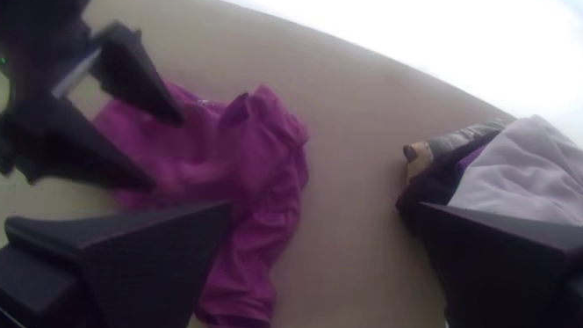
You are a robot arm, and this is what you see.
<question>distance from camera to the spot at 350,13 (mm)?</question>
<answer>584 millimetres</answer>
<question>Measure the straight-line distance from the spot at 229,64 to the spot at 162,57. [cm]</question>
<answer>11.0 centimetres</answer>
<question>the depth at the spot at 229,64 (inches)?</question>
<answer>15.6 inches</answer>
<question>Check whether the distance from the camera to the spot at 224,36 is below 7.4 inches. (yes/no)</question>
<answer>No</answer>
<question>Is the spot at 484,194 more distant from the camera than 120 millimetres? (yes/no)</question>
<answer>Yes</answer>
